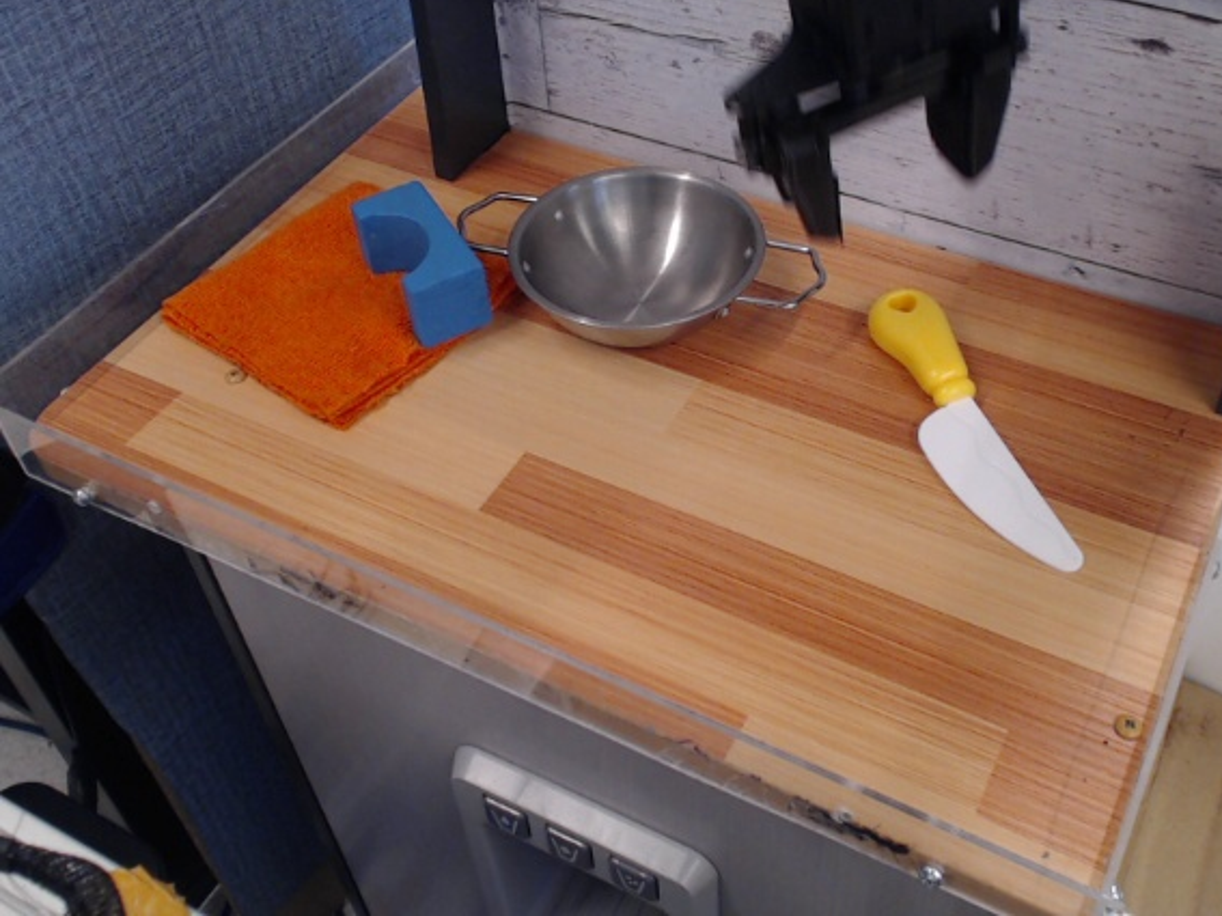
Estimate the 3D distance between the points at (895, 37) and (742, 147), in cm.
5.8
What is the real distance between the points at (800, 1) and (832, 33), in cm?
2.2
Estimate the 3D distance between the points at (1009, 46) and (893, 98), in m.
0.043
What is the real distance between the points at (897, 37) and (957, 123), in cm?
5.9
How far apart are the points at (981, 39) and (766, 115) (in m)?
0.074
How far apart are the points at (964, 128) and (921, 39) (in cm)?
5.0
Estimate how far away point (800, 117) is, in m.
0.410
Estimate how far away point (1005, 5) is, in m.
0.411
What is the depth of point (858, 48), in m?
0.392
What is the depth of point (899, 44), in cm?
39.8
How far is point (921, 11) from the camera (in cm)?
39.2
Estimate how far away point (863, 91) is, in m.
0.421
